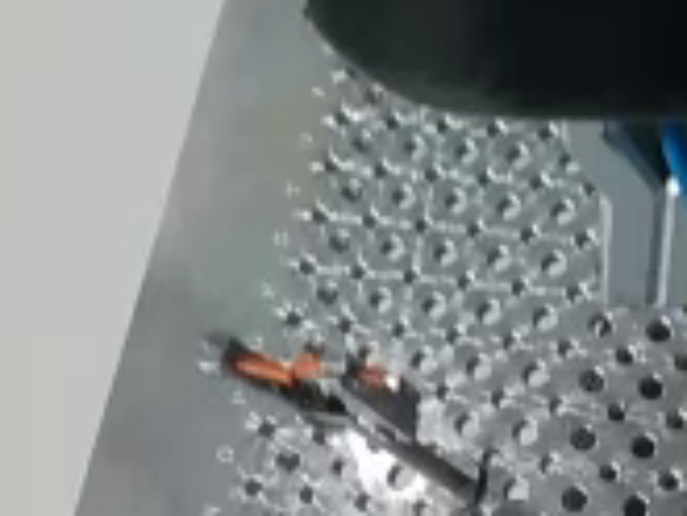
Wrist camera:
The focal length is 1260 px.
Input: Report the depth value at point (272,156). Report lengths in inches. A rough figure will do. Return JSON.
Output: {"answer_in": 19}
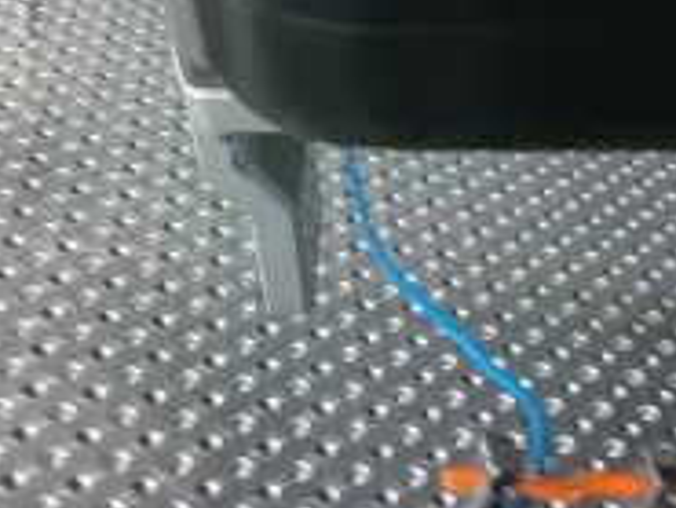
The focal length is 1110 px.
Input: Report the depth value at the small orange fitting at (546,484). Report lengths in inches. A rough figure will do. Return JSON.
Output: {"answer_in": 15}
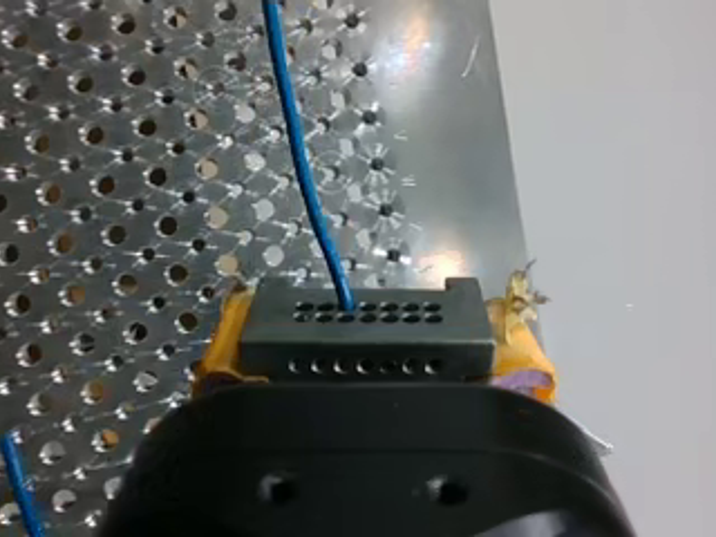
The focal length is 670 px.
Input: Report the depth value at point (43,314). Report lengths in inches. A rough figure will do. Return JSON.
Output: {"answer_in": 11}
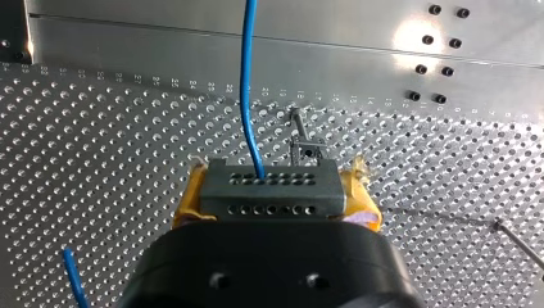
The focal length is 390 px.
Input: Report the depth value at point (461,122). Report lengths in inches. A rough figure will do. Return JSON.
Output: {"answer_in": 18}
